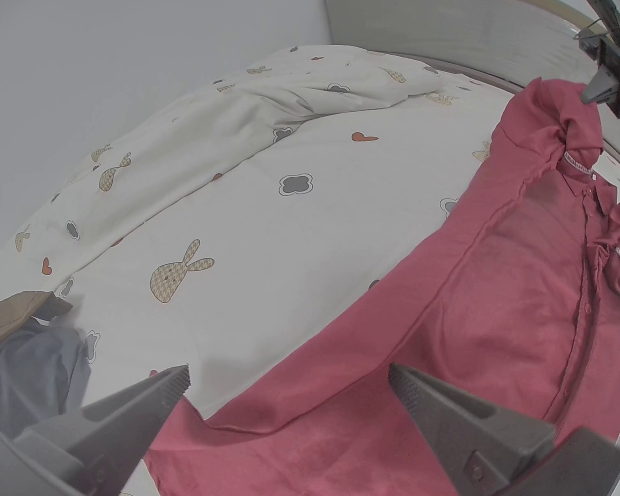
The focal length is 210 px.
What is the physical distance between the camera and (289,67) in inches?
23.12

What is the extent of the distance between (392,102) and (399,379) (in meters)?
0.48

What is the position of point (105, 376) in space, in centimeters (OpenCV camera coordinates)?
(-21.9, 13.7, 14.2)

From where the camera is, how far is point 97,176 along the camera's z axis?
11.03 inches

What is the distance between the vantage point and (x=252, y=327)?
0.545 ft

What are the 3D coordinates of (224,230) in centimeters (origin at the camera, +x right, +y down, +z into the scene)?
(-10.0, -2.2, 24.1)

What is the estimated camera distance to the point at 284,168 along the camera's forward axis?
0.30 meters

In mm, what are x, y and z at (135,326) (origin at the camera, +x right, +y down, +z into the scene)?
(-188, 84, 176)

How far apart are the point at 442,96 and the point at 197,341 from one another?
663 millimetres

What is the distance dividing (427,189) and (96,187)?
52.3 cm

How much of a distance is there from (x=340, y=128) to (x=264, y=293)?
31.1 cm

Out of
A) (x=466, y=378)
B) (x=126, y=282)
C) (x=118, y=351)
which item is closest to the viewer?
(x=466, y=378)

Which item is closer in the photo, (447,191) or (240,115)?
(447,191)

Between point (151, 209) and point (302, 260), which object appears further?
point (151, 209)

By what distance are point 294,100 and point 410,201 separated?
10.55 inches

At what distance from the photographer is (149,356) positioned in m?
0.15

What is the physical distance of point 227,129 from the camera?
0.32 m

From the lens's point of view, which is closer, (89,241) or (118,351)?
(118,351)

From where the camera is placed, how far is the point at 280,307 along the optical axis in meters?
0.17

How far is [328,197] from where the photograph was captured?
0.809 ft

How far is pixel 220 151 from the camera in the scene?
12.43 inches

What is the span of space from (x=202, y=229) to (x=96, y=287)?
0.20 m

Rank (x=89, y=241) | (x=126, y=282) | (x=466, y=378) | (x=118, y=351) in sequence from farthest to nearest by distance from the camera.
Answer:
(x=89, y=241), (x=126, y=282), (x=118, y=351), (x=466, y=378)
